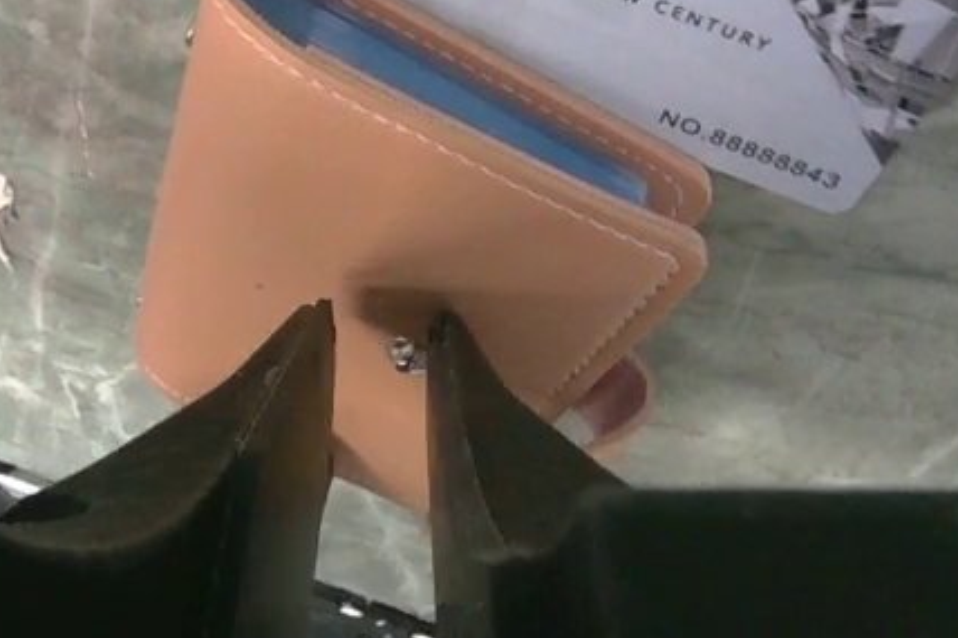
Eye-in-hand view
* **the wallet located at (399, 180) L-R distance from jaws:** 0.4 cm right.
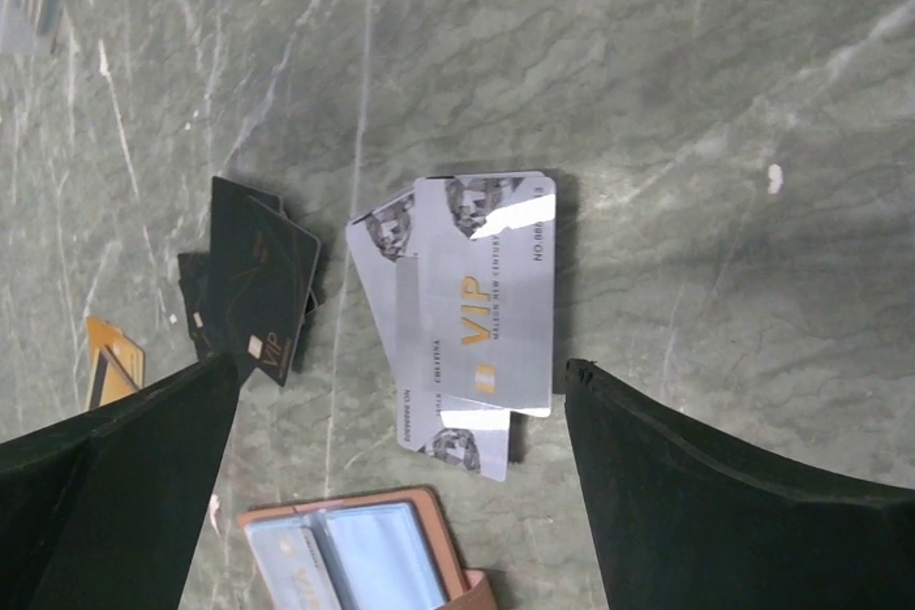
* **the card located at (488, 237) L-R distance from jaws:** 3.0 cm right.
